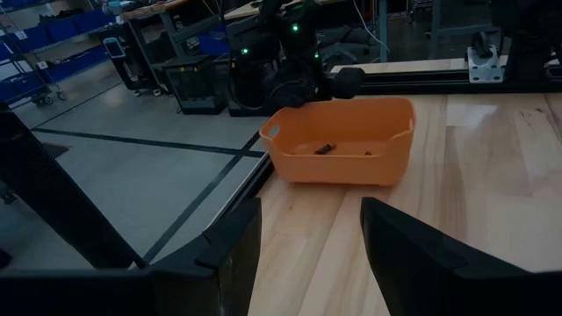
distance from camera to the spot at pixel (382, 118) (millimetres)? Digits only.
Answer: 419
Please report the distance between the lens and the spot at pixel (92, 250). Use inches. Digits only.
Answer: 43.3
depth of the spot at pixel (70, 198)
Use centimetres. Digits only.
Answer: 101.8
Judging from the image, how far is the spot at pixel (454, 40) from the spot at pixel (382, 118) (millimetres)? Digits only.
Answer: 2636
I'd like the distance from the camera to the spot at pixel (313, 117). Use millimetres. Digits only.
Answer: 467
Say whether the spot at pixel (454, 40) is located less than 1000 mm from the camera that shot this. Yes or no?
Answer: no
